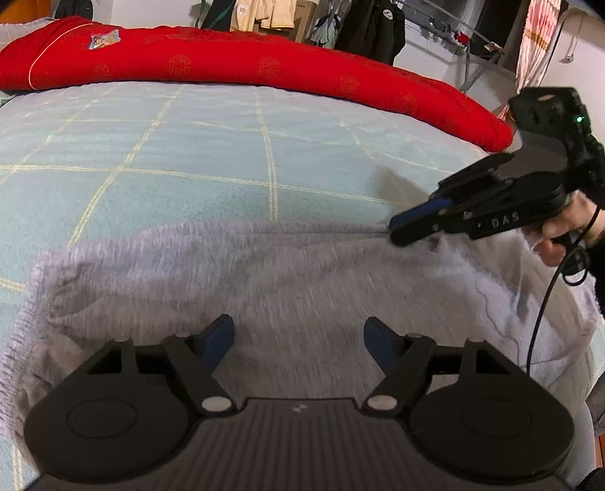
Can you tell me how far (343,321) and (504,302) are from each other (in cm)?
19.1

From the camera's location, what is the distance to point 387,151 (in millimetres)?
441

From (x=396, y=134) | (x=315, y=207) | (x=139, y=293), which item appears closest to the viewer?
(x=139, y=293)

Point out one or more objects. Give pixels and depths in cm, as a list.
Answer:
- grey garment (265, 280): 18.6 cm
- bed (189, 151): 28.9 cm

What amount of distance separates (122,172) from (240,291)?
0.186 metres

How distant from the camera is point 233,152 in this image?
310 mm

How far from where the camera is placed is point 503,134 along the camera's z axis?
80.7 centimetres

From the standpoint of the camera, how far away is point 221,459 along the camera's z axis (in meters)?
0.042

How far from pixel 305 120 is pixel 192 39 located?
389mm

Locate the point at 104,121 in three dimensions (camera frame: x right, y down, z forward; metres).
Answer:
(-0.293, -0.199, 0.309)

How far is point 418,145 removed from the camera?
527 millimetres

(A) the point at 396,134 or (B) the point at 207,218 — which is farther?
(A) the point at 396,134

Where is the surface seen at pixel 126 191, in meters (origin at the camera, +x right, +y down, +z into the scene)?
(-0.157, -0.057, 0.216)

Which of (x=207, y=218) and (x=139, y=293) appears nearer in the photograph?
(x=139, y=293)

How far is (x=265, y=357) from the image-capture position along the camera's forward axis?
0.483ft

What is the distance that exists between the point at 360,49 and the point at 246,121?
4.355 feet

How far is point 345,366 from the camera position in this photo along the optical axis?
0.155m

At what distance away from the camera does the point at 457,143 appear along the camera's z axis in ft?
2.291
